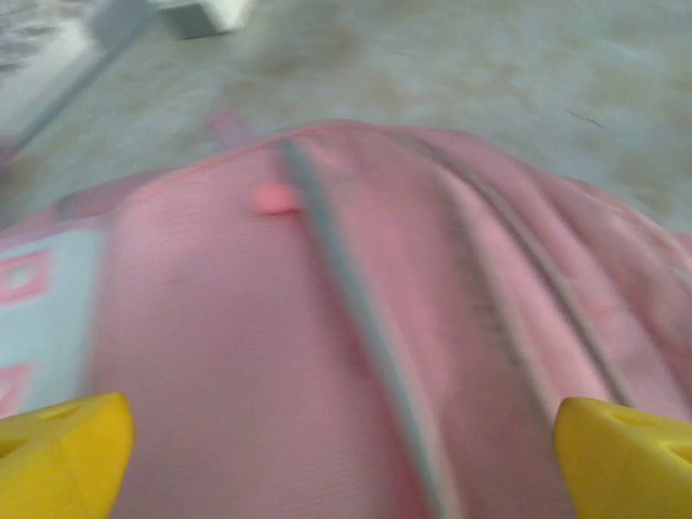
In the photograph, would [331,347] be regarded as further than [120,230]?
No

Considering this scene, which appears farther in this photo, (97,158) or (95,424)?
(97,158)

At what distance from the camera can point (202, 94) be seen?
40.2cm

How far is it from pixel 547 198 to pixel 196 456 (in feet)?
0.54

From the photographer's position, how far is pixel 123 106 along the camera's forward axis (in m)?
0.43

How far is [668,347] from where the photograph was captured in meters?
0.14

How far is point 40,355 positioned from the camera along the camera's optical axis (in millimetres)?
167

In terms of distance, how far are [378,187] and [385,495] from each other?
0.365 feet

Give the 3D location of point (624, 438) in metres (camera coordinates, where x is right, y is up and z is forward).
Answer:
(0.050, -0.030, 0.073)

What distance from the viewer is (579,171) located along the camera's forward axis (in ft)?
0.88

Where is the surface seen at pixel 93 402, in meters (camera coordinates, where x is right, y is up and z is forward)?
(-0.050, -0.028, 0.085)

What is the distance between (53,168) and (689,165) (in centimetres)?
51.0

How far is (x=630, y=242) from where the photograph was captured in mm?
163

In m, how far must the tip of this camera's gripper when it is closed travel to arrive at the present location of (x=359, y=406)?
0.04

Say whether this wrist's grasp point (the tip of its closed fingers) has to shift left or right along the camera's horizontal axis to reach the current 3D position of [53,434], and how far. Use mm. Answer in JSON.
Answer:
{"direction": "left", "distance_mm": 50}

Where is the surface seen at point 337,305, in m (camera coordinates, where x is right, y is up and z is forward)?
(0.000, -0.015, 0.151)

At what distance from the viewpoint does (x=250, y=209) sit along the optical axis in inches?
7.07

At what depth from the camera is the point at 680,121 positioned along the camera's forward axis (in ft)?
0.88

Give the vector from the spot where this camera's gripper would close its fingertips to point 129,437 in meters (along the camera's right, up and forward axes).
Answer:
(-0.048, -0.005, 0.002)

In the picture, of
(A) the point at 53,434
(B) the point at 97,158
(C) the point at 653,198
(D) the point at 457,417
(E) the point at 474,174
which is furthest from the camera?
(B) the point at 97,158

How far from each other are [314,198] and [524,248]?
84 millimetres

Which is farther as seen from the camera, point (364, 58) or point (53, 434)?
point (364, 58)

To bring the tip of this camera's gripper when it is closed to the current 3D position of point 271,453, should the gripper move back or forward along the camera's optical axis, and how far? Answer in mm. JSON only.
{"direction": "forward", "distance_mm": 38}

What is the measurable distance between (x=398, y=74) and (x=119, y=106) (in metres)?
0.28

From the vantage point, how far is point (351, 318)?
0.15 metres

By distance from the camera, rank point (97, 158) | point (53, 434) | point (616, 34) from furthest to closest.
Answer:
point (97, 158) → point (616, 34) → point (53, 434)

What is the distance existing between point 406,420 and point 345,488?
0.03 metres
